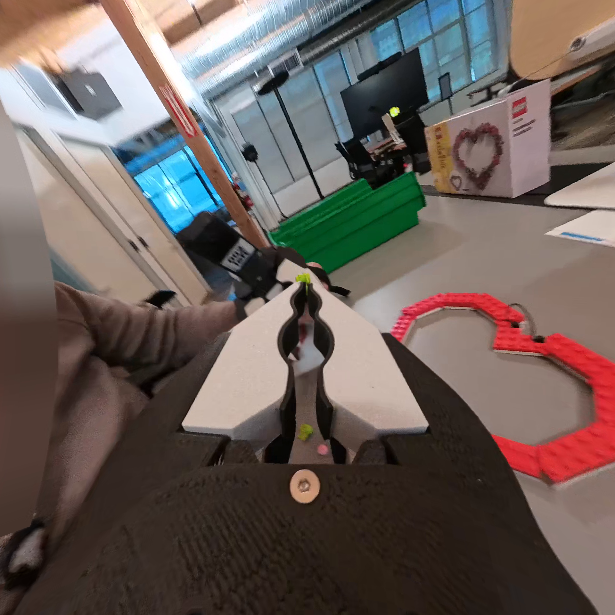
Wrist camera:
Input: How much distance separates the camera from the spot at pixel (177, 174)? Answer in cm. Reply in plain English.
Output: 467.5 centimeters or so.
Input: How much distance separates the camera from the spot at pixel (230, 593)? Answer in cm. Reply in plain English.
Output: 3.8 centimeters or so.
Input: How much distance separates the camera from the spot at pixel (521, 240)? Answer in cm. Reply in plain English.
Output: 32.3 centimeters or so.
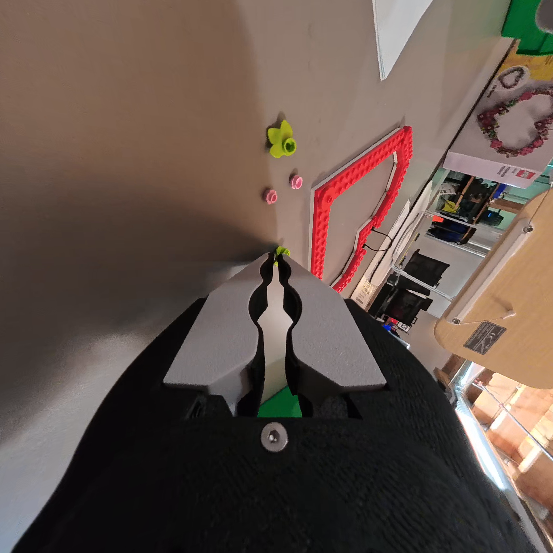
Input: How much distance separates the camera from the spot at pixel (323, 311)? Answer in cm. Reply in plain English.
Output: 9.0 centimeters or so.
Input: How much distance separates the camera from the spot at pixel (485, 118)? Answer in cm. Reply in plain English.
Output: 41.1 centimeters or so.
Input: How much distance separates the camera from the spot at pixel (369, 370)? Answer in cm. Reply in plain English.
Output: 6.8 centimeters or so.
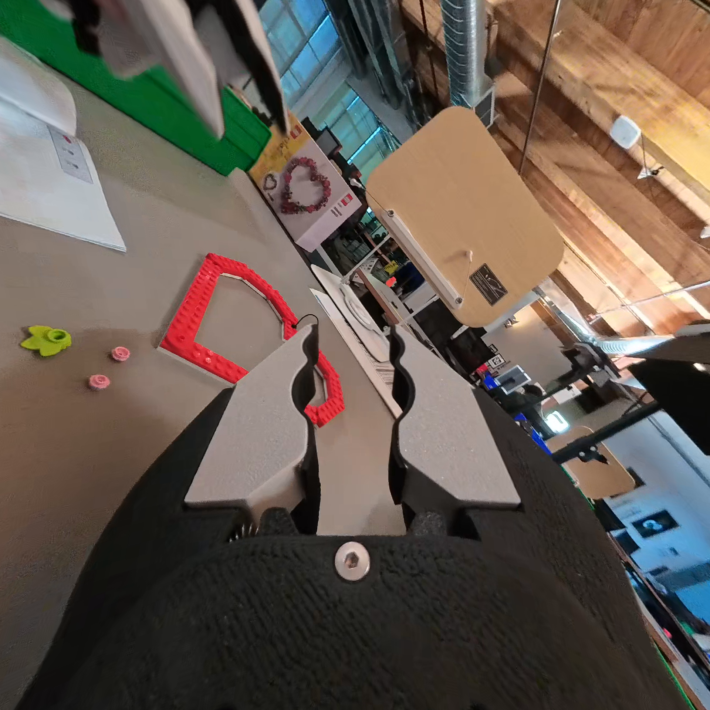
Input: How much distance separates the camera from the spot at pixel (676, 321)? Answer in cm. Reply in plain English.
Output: 432.1 centimeters or so.
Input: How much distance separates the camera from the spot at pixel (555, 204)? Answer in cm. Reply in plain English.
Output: 489.0 centimeters or so.
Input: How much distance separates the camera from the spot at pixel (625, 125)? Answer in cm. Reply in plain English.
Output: 259.3 centimeters or so.
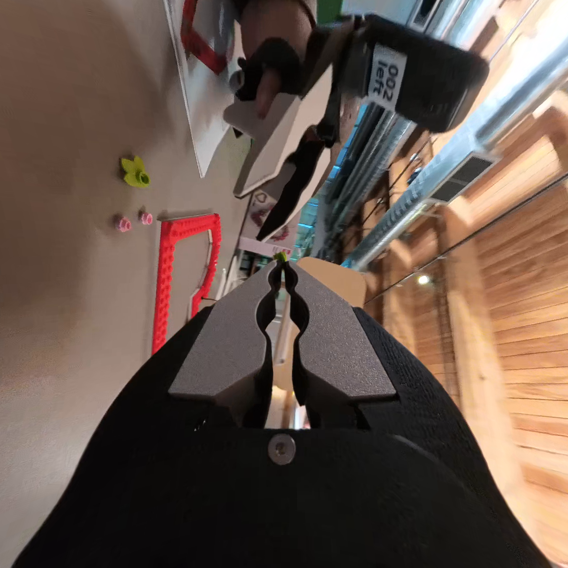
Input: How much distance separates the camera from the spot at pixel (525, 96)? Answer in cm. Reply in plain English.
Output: 195.2 centimeters or so.
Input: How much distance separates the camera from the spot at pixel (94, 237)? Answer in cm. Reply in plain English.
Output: 10.7 centimeters or so.
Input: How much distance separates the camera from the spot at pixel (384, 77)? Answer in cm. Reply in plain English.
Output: 18.6 centimeters or so.
